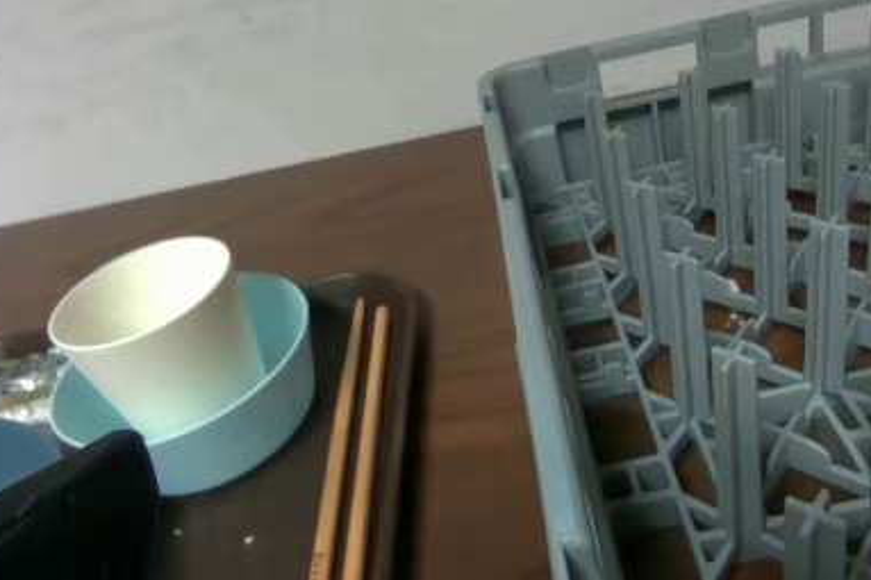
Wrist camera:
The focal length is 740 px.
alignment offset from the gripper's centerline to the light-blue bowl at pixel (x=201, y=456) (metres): left by 0.131 and down by 0.150
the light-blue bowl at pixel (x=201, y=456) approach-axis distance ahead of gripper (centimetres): 17.1
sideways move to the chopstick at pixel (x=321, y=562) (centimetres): left by 7.0
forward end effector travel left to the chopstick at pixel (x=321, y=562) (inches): 5.0
